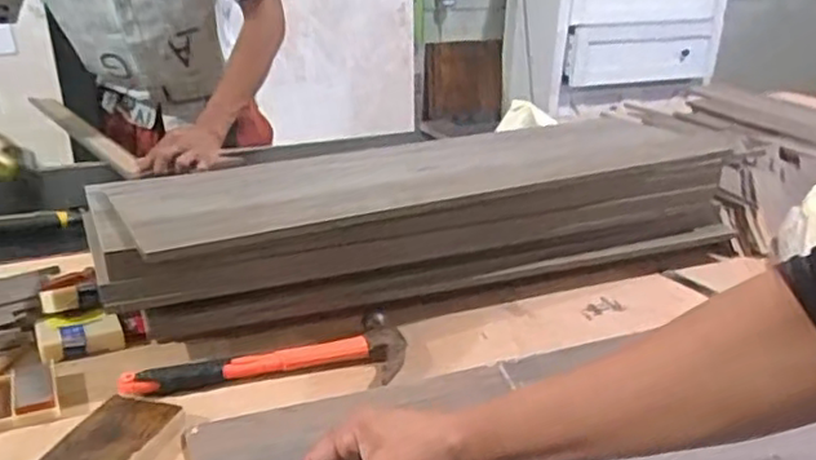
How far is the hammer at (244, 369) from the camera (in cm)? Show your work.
Edge pixels: (121, 374), (404, 356)
Physical size across the view ≈ 25.1 cm
Size in the image = √((404 − 121)² + (374 − 356)²) = 284 px
Focal length ≈ 720 px
Distance from the camera = focal length × physical size / size in the image = 720 × 25.1 / 284 = 63.6 cm
